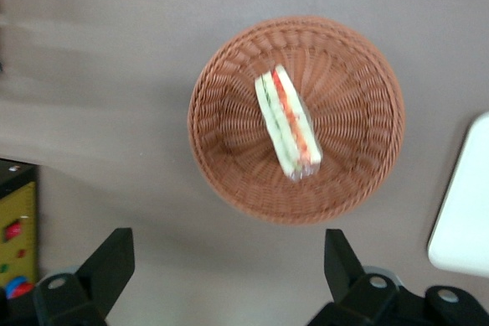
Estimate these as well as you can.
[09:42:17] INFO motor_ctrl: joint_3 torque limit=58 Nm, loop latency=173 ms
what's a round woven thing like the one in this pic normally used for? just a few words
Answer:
holding or serving food
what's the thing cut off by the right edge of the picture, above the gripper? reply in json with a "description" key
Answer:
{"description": "plain white flat object with rounded corners"}
Is the sandwich at pixel (x=287, y=125) positioned to the left or right of the gripper in this frame?
Answer:
right
I need to line up with the basket at pixel (x=354, y=91). How far sideways (centimetres)?
Answer:
right by 15.6 cm
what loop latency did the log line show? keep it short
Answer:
173 ms
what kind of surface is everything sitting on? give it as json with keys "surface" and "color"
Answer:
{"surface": "smooth, plain flat surface", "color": "light grey"}
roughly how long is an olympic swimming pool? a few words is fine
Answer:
50 metres
